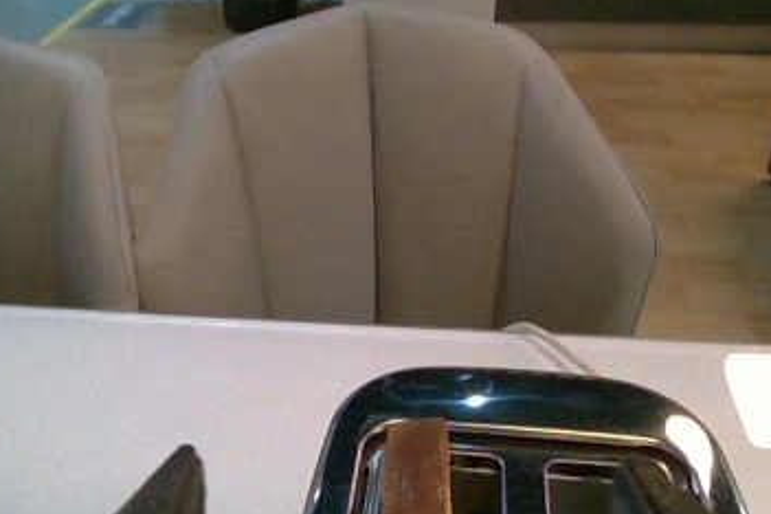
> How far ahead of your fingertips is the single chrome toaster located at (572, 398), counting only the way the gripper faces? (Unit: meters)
~0.203 m
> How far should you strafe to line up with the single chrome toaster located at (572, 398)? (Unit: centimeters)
8.7 cm right
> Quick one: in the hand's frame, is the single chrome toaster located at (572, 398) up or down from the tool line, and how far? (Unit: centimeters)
14.4 cm down
